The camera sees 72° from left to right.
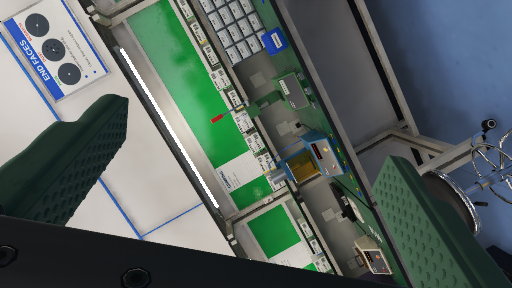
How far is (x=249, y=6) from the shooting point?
6.559ft

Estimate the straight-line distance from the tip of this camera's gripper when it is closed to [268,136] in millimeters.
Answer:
2223

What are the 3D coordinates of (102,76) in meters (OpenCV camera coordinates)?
(-1.030, -0.453, 2.374)

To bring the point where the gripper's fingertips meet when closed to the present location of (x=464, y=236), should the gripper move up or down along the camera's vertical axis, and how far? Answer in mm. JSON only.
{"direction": "down", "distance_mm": 28}

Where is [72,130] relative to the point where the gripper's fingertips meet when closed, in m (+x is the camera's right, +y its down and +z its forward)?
(-0.058, -0.005, -0.042)

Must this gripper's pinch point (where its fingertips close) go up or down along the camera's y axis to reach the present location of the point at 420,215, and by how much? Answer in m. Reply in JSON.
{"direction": "down", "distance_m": 0.023}

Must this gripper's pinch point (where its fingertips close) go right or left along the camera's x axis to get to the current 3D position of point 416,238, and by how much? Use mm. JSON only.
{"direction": "right", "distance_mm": 54}

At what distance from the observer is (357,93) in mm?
2623

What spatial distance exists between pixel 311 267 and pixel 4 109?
2482 mm

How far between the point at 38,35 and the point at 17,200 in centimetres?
267.2

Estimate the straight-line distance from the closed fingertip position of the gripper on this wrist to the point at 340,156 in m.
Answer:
1.838

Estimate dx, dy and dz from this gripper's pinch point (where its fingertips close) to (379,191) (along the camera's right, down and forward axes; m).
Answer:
(0.052, 0.019, 0.000)

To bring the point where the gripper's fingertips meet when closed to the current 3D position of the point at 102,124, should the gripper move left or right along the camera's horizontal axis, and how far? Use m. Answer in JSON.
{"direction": "left", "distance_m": 0.053}

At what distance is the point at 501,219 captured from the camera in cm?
221.7

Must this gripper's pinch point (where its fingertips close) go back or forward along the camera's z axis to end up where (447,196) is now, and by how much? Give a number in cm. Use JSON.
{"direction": "forward", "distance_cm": 139.9}

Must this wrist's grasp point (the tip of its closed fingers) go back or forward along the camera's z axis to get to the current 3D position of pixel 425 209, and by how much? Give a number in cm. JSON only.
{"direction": "back", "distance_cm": 3.2}

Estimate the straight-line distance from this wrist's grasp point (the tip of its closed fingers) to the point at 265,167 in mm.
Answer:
2304

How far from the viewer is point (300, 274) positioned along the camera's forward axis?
0.065 m

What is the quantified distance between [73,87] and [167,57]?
0.660m

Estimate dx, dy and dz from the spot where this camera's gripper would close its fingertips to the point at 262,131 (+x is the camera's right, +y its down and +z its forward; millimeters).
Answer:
(42, -85, 2208)
